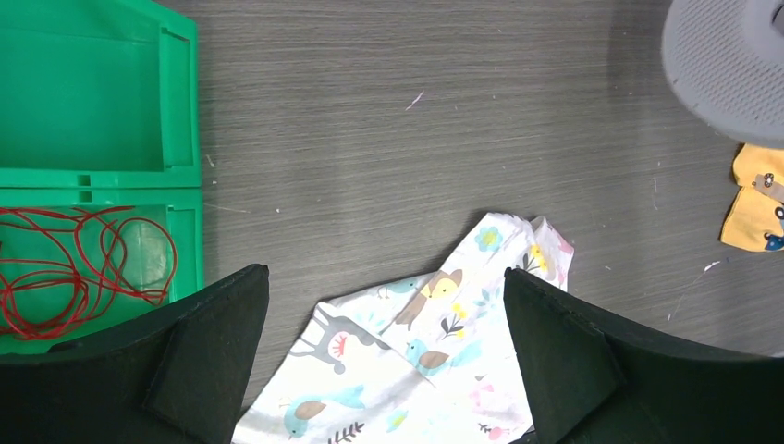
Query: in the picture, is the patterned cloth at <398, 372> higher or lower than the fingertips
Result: Lower
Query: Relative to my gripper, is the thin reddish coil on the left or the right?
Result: Left
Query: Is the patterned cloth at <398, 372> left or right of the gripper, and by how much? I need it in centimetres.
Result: 0.9 cm to the right
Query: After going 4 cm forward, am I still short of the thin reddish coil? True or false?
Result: True
